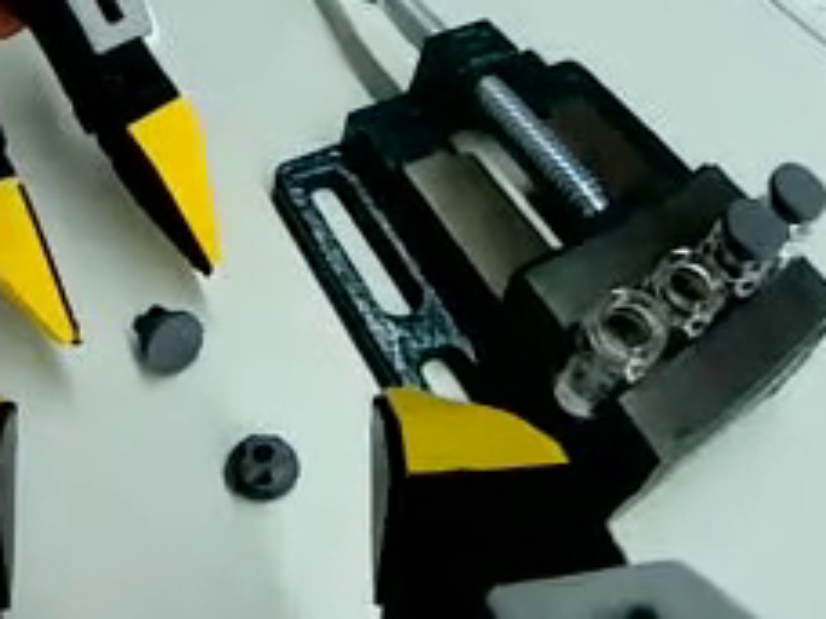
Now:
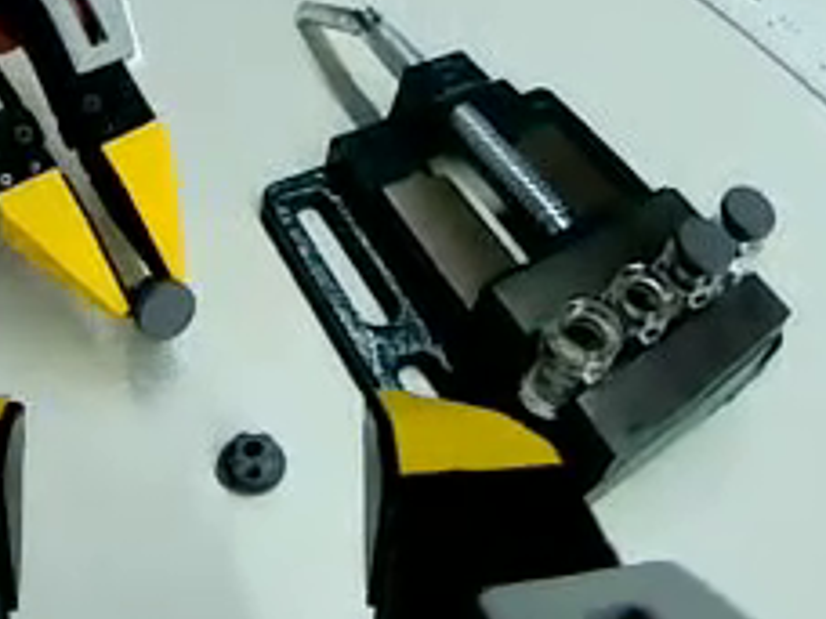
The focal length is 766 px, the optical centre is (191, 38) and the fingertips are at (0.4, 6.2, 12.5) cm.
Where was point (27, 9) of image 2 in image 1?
out of view
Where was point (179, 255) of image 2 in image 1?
[214, 239]
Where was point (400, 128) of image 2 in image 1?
[421, 102]
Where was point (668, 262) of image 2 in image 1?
[715, 246]
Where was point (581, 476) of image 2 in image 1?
[622, 481]
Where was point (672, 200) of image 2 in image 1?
[715, 180]
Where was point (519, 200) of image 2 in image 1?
[551, 180]
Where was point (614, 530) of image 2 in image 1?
[627, 530]
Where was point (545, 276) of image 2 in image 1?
[581, 263]
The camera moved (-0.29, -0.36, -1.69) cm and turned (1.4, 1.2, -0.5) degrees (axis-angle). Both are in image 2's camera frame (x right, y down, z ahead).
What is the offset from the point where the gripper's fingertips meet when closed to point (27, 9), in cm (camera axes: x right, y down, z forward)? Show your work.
In image 1: out of view, so can't triangulate
Estimated depth ≈ 25.0 cm
Right of the camera = (x - centre x) × depth / focal length = (27 - 191) × 25.0 / 766 = -5.4 cm
Down from the camera = (y - centre y) × depth / focal length = (9 - 38) × 25.0 / 766 = -0.9 cm
From the fingertips = (right, down, depth) - fingertips = (-5.4, -0.9, 25.0) - (0.4, 6.2, 12.5) = (-5.8, -7.1, 12.5) cm
Between the fingers? no
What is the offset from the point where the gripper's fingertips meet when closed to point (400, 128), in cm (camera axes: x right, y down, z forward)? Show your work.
In image 1: (421, 102)
Lens distortion: small
Corrected for the turn = (421, 102) rotated by (-1.4, -1.2, 0.5) degrees = (403, 122)
Disparity in y = 122 - 128 = -6 px, too small to triangulate
Estimated depth ≈ 26.4 cm
Right of the camera ≈ 7.4 cm
Down from the camera ≈ 3.2 cm
From the fingertips = (right, down, depth) - fingertips = (7.4, 3.2, 26.4) - (0.4, 6.2, 12.5) = (7.0, -3.0, 13.9) cm
Between the fingers? no
